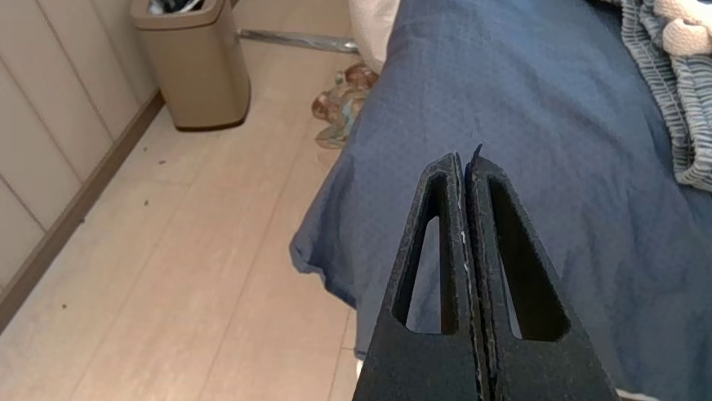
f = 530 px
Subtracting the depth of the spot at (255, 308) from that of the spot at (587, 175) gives -26.6 inches.
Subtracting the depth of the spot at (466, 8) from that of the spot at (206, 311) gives 24.0 inches.
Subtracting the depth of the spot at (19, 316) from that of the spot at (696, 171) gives -29.5 inches.
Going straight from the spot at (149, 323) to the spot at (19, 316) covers 10.2 inches.
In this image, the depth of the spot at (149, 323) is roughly 41.9 inches.
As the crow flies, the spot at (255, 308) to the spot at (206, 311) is 3.7 inches.
